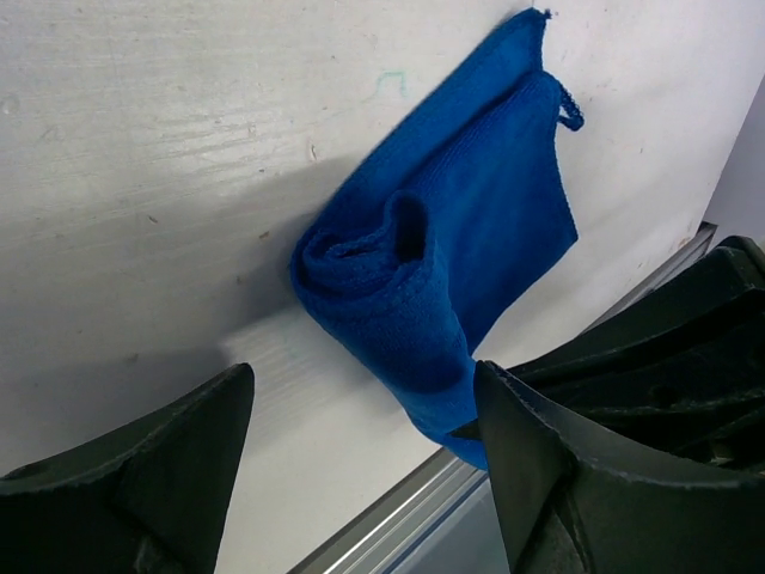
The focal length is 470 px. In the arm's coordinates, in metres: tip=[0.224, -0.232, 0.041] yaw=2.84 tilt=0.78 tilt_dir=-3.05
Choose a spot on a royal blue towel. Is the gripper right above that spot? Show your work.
Royal blue towel: at (450, 220)
Spot straight below the gripper: (357, 362)
Offset right in the image ≈ 0.066 m
Offset up in the image ≈ 0.023 m
Image right, in the arm's axes = (cos(yaw), sin(yaw)) = (cos(2.84), sin(2.84)) = (-0.955, 0.297)
Image up, in the arm's axes = (-sin(yaw), cos(yaw)) = (-0.297, -0.955)
Move = offset right · image right + offset up · image up = 0.066 · (-0.955, 0.297) + 0.023 · (-0.297, -0.955) = (-0.070, -0.002) m
Target = tip + move = (0.224, -0.232) + (-0.070, -0.002) = (0.154, -0.234) m
Distance to move = √((-0.070)² + (-0.002)²) = 0.070 m
Lined up (within 0.02 m)? 0.070 ≥ 0.02, so no
